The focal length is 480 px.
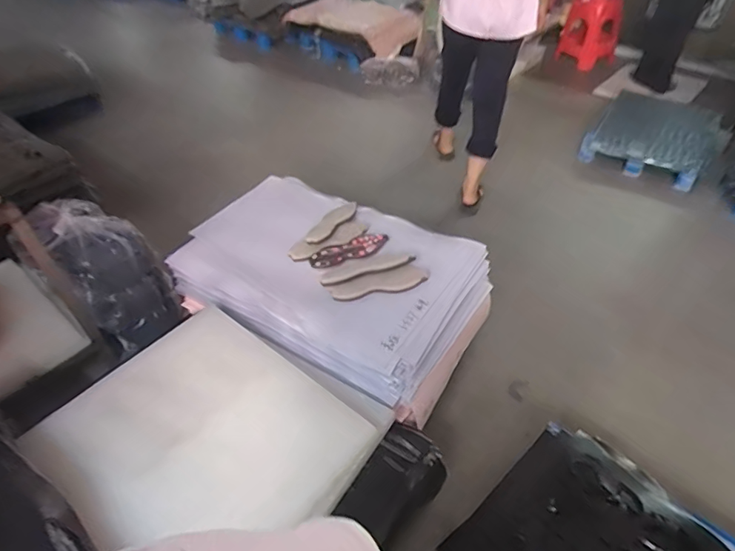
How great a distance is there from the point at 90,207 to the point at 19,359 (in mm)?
494

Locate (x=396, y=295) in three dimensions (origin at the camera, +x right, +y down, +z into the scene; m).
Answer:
(0.086, 0.058, 1.413)

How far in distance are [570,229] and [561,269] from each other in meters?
0.19

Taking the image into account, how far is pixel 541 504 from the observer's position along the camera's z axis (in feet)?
3.88

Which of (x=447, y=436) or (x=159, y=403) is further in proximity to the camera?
(x=447, y=436)

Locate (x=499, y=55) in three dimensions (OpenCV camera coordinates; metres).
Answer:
(0.561, -0.935, 2.024)

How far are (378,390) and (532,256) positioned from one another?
131.6cm

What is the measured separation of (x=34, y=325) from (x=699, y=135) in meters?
2.92

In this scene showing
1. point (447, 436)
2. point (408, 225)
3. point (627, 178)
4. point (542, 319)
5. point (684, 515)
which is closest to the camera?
point (684, 515)

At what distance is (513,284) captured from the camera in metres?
2.31

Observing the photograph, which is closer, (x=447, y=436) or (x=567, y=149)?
(x=447, y=436)

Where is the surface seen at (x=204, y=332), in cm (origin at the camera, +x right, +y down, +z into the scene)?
(-46.5, 16.2, 141.1)

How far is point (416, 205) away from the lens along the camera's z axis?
2.26 meters

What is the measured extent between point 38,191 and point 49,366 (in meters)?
0.77

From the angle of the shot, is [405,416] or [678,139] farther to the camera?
[678,139]

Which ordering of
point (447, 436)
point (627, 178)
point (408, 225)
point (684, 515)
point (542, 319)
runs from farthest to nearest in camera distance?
point (627, 178), point (542, 319), point (408, 225), point (447, 436), point (684, 515)

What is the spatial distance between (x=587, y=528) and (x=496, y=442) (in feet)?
1.24

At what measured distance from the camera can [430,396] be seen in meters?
1.42

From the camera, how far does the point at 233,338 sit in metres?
1.42

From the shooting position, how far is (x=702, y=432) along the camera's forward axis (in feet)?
6.01

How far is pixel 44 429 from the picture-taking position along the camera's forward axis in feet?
3.85

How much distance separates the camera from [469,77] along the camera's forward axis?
2.32 m

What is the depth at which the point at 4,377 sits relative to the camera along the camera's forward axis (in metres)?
1.42
